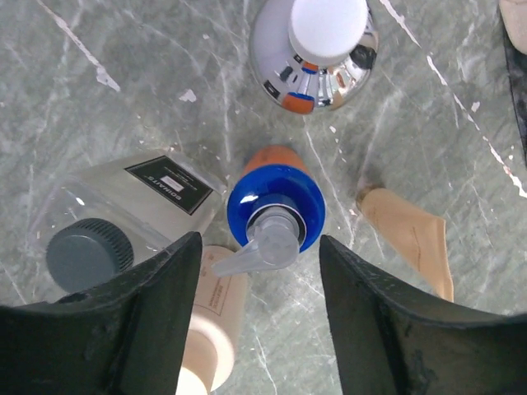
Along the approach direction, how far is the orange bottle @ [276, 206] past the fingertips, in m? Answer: Looks like 0.015 m.
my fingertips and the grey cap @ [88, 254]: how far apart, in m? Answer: Approximately 0.078 m.
